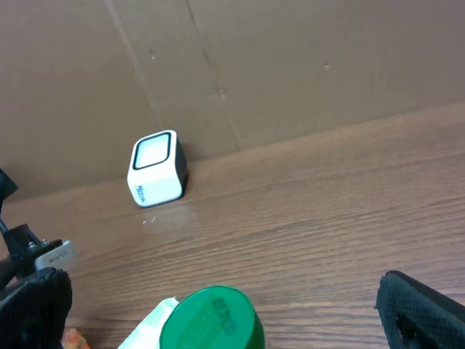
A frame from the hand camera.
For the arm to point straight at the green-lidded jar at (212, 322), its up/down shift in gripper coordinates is 4 in down.
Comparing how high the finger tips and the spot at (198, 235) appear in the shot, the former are lower.
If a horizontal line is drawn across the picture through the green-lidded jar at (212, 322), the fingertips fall above it.
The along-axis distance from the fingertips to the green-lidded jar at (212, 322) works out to 3 in.
